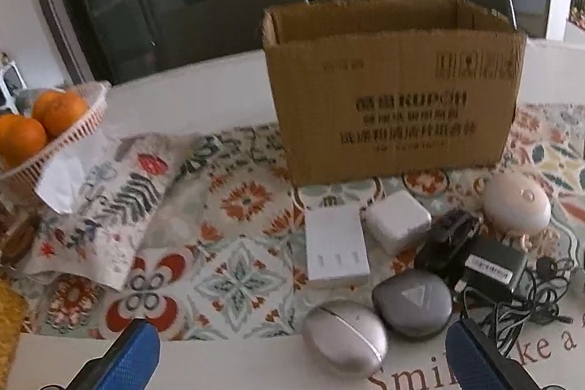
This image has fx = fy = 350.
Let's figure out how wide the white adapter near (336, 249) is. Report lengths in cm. Looks like 4.7 cm.
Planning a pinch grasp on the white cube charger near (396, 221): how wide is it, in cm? About 4.8 cm.
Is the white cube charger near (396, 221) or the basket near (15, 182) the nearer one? That's the white cube charger.
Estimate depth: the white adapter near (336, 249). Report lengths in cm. Somewhere near 27.9 cm.
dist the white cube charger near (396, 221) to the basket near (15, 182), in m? approx 0.494 m
